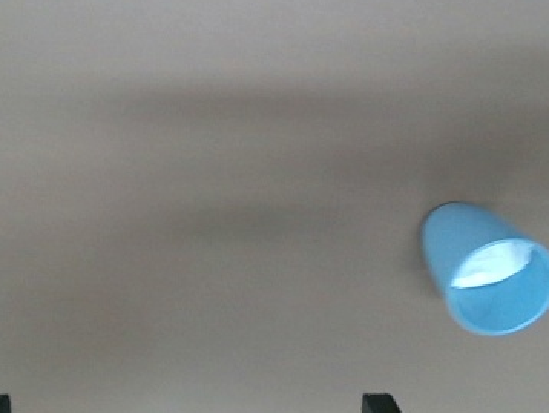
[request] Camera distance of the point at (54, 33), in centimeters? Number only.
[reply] 44.9
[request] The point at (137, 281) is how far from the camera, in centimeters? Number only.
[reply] 53.5
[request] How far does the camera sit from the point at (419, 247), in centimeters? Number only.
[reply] 54.6
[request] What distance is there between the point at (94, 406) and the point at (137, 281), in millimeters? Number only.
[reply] 148
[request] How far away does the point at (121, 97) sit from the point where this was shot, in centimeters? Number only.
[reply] 47.2
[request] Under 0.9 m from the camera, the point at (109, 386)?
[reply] Yes.
